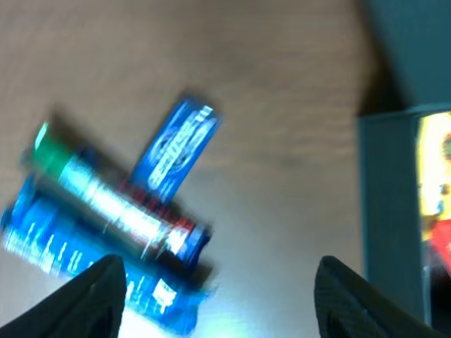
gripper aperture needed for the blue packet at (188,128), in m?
That'd be about 0.039 m.

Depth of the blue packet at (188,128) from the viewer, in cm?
About 27.3 cm.

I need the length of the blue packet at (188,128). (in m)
I'd say 0.086 m.

